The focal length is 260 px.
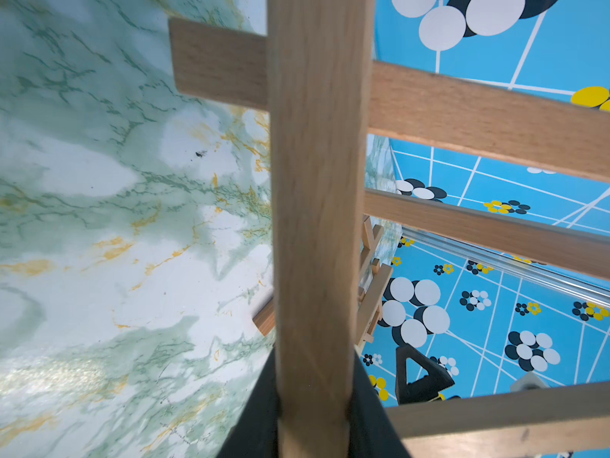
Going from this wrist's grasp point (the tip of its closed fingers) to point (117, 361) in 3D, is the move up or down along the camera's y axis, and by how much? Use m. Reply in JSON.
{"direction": "down", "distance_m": 0.033}

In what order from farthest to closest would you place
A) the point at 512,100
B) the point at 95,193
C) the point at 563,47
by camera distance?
the point at 563,47, the point at 95,193, the point at 512,100

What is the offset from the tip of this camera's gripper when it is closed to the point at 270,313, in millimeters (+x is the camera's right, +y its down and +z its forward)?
(-39, 42, 194)

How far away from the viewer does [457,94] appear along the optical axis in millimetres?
77

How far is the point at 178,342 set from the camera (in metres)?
0.207

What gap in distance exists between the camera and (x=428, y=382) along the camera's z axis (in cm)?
29.6

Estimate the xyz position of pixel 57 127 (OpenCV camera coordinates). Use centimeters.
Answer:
(-10.8, -4.2, 11.1)

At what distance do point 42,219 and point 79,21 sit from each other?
0.270 feet

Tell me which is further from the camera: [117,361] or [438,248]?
[438,248]

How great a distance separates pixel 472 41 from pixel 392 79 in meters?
0.342

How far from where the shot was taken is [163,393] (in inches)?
8.29

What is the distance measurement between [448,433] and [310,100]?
0.135 metres

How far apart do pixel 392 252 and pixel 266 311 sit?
0.669 m

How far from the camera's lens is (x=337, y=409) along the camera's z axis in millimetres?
73

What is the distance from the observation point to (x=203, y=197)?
18.4cm

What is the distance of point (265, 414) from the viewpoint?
0.066m

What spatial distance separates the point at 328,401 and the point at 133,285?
0.475 feet

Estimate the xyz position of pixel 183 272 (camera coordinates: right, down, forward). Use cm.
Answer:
(-8.9, 2.9, 19.0)

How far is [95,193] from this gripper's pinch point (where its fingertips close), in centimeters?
12.9

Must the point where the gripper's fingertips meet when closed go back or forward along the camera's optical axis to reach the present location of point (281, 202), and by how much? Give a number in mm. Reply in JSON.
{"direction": "back", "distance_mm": 38}

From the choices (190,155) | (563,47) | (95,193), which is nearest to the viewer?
(95,193)

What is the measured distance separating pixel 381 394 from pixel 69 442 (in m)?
0.840

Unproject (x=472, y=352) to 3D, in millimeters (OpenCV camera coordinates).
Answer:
(498, 342, 772)

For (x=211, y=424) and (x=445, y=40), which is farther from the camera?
(x=445, y=40)

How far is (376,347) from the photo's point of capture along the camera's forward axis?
0.871m

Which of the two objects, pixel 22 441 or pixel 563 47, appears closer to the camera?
pixel 22 441

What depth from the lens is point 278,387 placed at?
0.073 meters
